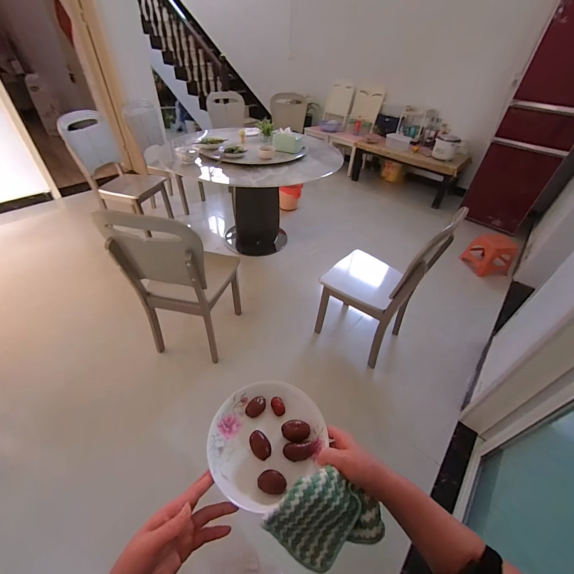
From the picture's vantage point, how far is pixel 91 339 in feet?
6.011

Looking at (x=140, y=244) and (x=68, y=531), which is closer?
(x=140, y=244)

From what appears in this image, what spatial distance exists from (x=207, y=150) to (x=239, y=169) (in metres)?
0.218

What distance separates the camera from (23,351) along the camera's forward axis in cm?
159.6

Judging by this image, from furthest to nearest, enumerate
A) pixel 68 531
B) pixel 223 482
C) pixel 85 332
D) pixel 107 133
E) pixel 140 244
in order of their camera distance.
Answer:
pixel 107 133 > pixel 85 332 > pixel 68 531 > pixel 140 244 > pixel 223 482

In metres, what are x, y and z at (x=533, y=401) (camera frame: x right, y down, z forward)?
(1.001, 0.465, 1.103)

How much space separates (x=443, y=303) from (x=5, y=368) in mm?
2653

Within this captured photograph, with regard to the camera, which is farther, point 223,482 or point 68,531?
point 68,531

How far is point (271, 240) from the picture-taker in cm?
229.8

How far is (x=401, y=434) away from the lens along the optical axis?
1.253 metres

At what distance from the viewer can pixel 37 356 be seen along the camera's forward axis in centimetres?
161.8

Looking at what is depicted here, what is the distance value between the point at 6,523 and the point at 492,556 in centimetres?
168.1

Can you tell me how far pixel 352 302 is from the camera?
1.342 meters

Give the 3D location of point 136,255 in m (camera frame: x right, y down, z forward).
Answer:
(-0.594, -0.122, 1.101)

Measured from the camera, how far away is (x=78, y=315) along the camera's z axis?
73.83 inches

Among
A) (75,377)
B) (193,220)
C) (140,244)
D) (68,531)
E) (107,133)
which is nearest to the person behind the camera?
(140,244)

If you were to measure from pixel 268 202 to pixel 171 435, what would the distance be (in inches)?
62.66

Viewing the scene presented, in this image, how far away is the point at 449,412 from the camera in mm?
1378

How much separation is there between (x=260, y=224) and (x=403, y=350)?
1371mm

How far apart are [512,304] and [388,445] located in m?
1.451

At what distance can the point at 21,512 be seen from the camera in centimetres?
113.7

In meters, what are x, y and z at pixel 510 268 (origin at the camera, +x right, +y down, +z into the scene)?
(1.839, -0.151, 2.257)

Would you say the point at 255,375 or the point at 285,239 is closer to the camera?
the point at 255,375
